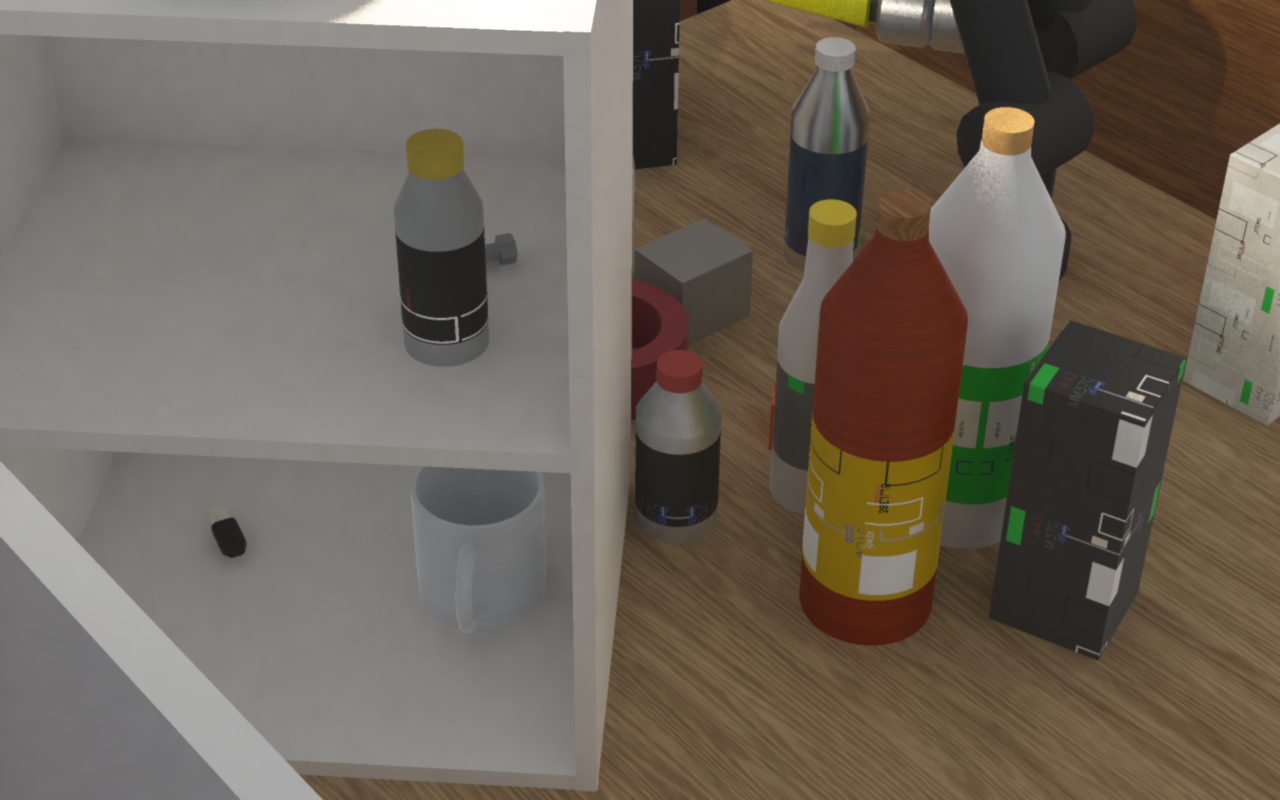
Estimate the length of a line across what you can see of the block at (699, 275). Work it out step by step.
Real size ≈ 8.3 cm
Edge pixels: (677, 230), (724, 327)
Size in the image = √((724 - 677)² + (327 - 230)²) = 108 px
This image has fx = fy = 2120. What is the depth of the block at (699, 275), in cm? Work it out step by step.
Distance = focal length · real size / size in the image = 2120 · 8.3 / 108 = 162.9 cm
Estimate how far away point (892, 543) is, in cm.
132.0
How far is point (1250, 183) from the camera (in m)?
1.470
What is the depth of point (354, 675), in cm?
133.3
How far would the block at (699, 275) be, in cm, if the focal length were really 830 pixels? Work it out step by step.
Distance = focal length · real size / size in the image = 830 · 8.3 / 108 = 63.8 cm
